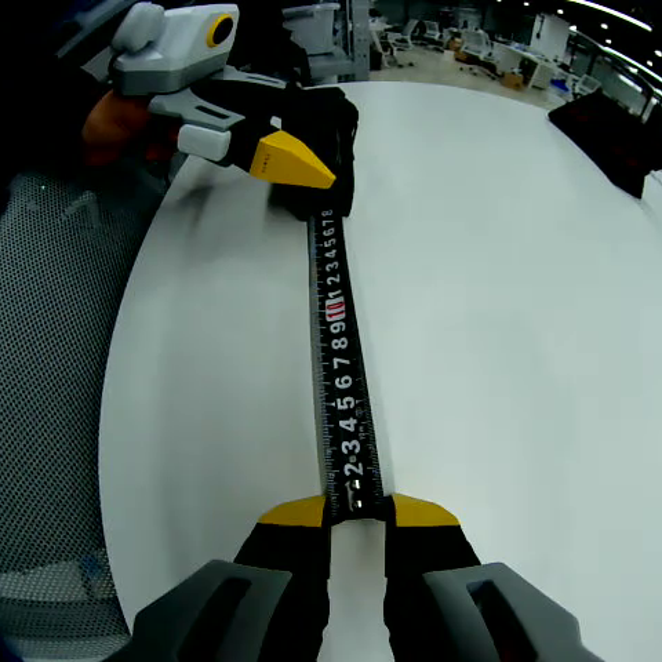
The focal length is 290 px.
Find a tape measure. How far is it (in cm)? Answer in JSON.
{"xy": [345, 424], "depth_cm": 11.8}
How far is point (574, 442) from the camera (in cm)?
12.4
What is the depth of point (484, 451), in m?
0.13
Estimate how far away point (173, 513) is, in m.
0.12
